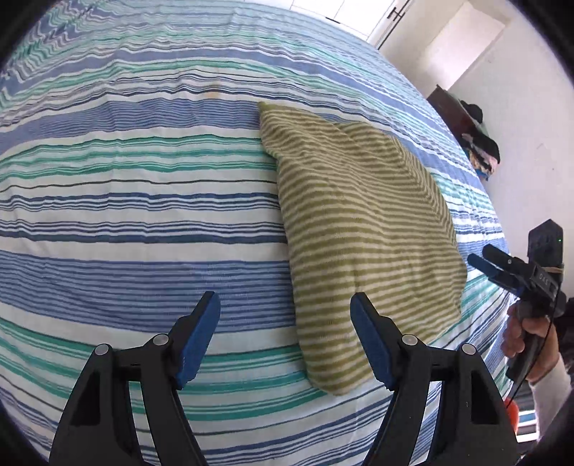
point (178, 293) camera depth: 14.1 centimetres
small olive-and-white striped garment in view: yes
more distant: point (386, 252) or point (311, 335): point (386, 252)
